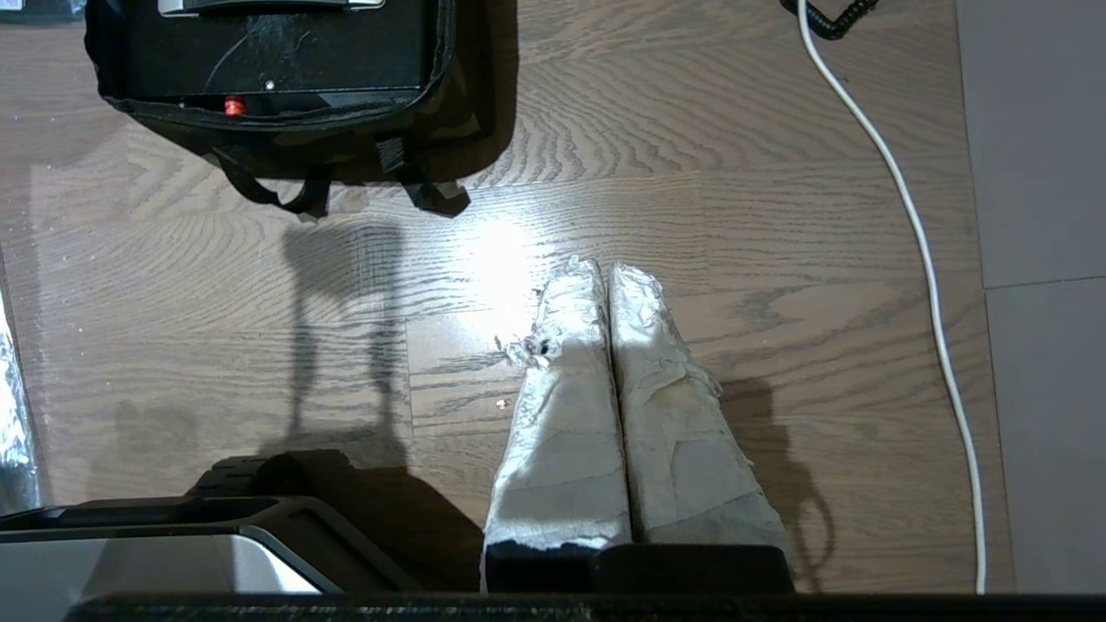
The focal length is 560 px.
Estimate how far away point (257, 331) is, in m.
0.612
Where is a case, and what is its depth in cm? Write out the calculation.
Position in the image: (269, 53)
Edge pixels: (115, 108), (516, 108)
Span in pixels = 516 - 115 = 401 px
Physical span ≈ 36.0 cm
Depth = focal length · physical span / span in pixels = 560 · 36.0 / 401 = 50.3 cm
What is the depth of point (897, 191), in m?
0.568
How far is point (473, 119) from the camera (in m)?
0.542
